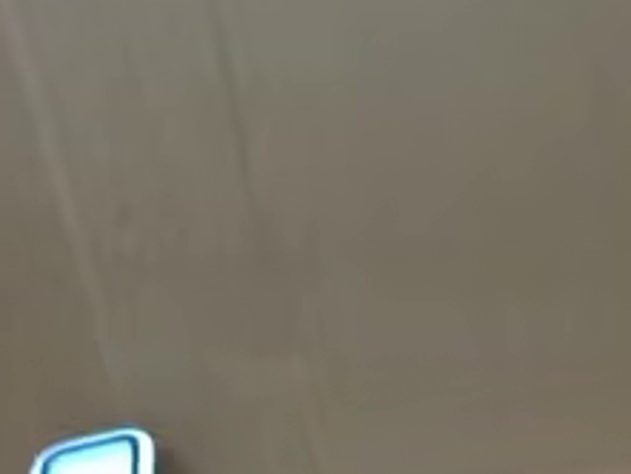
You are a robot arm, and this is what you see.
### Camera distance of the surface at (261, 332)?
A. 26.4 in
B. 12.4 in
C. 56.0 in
A

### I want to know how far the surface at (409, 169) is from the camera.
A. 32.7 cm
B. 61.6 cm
B

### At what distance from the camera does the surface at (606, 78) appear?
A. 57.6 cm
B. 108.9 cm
A

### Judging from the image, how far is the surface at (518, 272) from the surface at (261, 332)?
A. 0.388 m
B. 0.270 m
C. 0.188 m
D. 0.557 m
C

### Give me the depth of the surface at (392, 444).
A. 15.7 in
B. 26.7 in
B

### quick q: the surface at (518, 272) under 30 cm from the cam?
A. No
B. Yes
A

